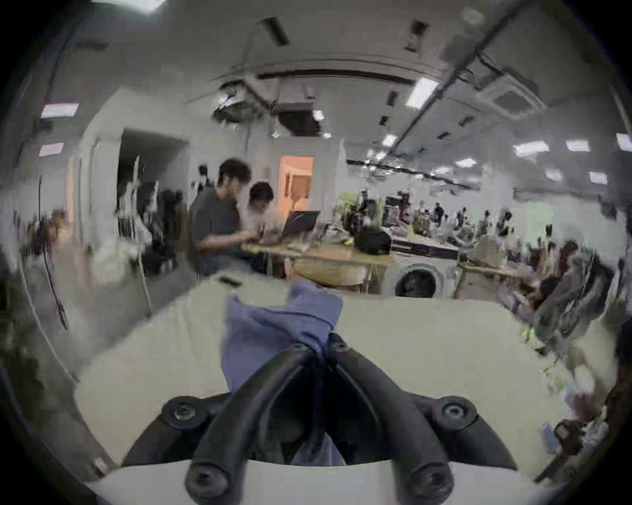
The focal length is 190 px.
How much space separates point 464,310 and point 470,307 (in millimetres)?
80

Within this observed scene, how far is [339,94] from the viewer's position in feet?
16.484

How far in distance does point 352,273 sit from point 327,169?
4.935 meters

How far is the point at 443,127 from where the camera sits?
5403 millimetres

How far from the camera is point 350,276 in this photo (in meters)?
1.553

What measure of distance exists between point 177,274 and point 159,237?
59.8cm

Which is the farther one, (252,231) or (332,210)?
(332,210)

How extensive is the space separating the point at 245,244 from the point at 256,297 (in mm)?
426

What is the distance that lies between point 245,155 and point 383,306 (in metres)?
5.997

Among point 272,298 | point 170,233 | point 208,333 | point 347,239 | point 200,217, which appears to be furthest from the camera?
point 170,233

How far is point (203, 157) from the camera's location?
3.800m

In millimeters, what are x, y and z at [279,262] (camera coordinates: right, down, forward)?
(-309, 80, 1563)

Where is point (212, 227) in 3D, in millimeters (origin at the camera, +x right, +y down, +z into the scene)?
(-703, -176, 1138)

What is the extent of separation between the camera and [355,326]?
741 millimetres

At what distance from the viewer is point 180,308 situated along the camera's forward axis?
2.153 feet

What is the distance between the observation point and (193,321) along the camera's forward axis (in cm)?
60.6

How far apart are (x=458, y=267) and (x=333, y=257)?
108.6cm

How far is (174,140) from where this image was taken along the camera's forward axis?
2.981 m

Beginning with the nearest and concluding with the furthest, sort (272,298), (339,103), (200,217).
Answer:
(272,298), (200,217), (339,103)

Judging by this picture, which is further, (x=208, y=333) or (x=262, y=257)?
(x=262, y=257)

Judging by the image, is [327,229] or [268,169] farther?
[268,169]

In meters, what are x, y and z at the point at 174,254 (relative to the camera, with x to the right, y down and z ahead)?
(-1.990, 0.027, 2.158)

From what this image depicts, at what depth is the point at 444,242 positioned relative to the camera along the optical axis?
1289 mm
